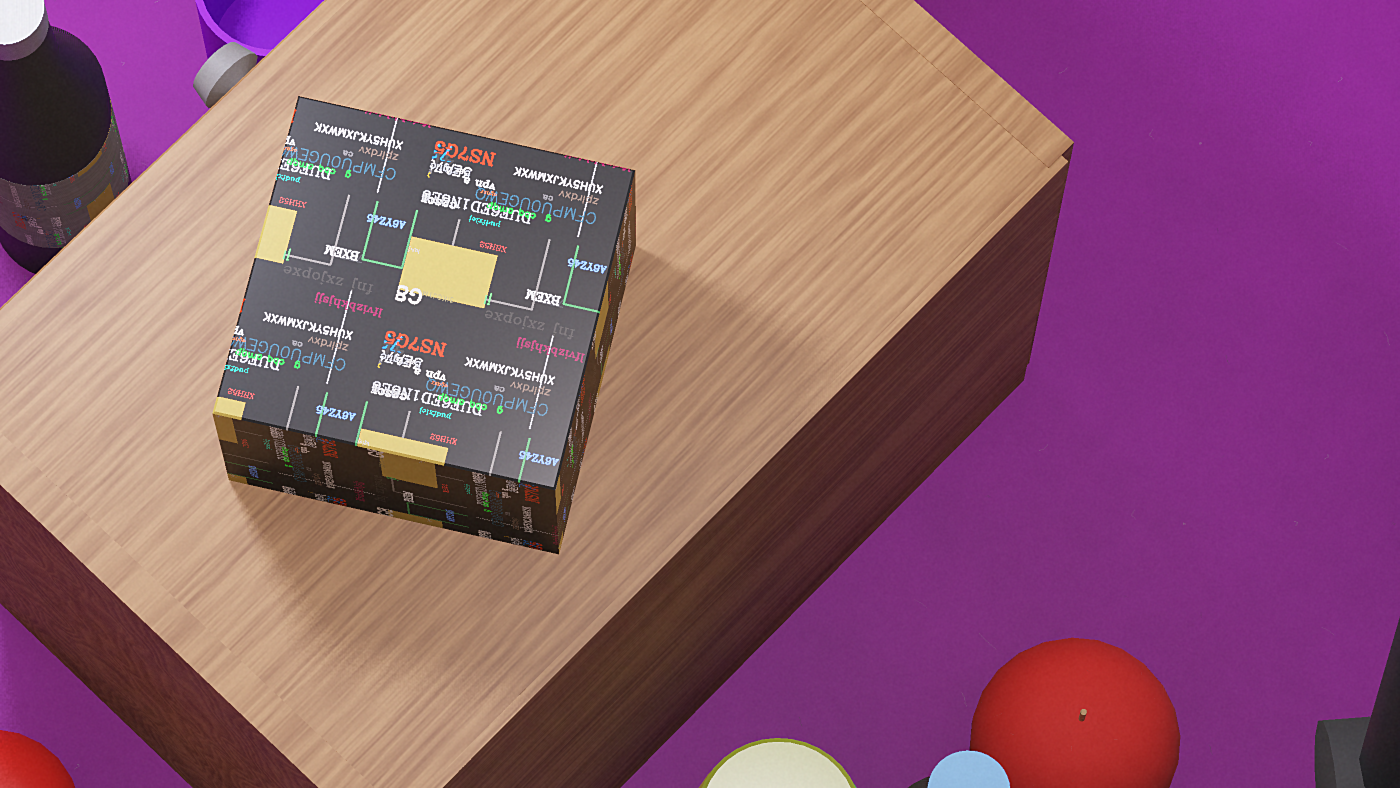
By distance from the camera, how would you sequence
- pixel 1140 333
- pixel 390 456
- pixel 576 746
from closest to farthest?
pixel 390 456 → pixel 576 746 → pixel 1140 333

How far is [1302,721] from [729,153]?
38.4 cm

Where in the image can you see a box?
(427, 324)

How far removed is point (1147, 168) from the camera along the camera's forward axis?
2375 millimetres

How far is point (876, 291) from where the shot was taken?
207.9 centimetres

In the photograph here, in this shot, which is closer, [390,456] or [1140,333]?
[390,456]

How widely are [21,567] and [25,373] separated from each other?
0.136 meters

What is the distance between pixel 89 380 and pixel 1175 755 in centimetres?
47.2

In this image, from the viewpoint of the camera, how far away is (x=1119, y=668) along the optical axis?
2.238 m

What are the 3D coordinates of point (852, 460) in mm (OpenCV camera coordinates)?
(59, 26, 2182)

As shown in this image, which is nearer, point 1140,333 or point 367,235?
point 367,235

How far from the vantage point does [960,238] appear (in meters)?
2.085

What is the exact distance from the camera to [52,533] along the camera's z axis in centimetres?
204.8

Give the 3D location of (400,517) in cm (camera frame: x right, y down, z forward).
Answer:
(-10.8, 4.5, 204.9)

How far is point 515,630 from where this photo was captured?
2.039 meters

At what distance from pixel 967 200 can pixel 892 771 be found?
30.5 cm

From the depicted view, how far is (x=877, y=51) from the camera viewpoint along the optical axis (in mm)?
2108

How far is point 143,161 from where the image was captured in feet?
7.784
